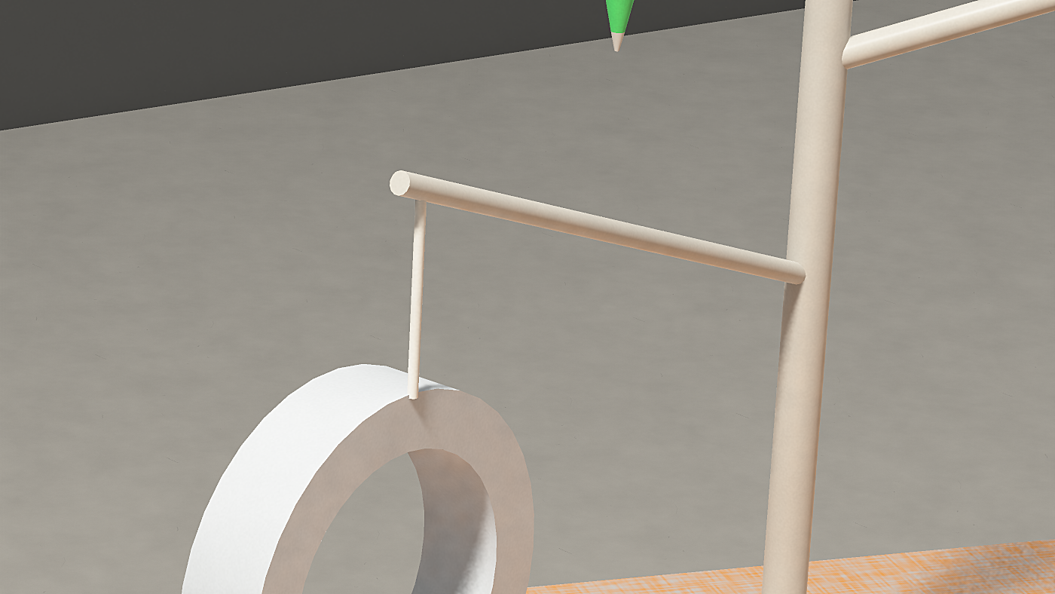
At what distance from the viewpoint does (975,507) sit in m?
3.444

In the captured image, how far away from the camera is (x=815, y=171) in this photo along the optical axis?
107.8 centimetres

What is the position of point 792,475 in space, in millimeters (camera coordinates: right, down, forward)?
(73, 49, 1107)

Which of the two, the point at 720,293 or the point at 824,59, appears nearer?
the point at 824,59

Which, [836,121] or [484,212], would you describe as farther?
[836,121]

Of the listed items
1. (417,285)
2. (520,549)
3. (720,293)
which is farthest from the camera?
(720,293)

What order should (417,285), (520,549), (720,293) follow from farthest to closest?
(720,293), (520,549), (417,285)

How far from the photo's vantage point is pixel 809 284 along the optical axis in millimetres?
1088

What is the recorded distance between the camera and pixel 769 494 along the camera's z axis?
1.114m

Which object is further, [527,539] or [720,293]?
[720,293]

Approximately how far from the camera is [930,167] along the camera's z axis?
4391mm

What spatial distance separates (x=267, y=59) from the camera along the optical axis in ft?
14.888

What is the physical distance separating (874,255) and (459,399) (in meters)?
3.125

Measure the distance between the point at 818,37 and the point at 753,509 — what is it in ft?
7.760

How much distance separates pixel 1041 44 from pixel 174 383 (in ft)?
5.363

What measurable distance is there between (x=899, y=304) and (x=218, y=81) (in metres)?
0.940

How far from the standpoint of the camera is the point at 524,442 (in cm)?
353.7

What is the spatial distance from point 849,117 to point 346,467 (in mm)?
3639

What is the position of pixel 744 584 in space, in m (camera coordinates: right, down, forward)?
(0.068, 0.090, 1.260)

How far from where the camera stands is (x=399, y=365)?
12.173 ft

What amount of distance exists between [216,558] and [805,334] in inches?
8.37

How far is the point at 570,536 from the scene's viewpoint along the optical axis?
3.338m

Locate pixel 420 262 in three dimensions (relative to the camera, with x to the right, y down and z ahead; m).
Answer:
(-0.025, -0.008, 0.958)
